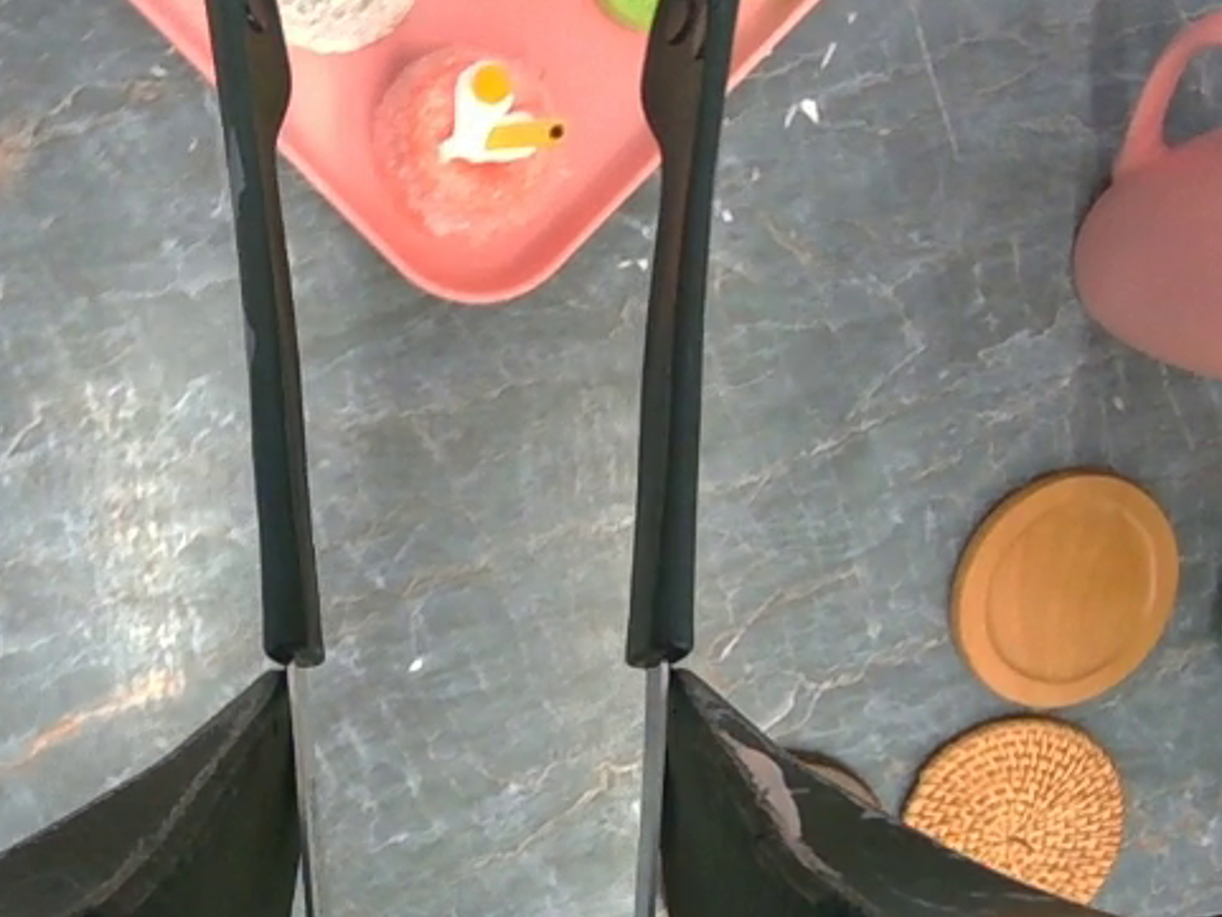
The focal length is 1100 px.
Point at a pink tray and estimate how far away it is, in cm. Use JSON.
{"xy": [567, 46], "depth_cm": 33.1}
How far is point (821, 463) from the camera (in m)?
0.38
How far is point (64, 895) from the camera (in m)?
0.08
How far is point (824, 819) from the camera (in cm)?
9.2
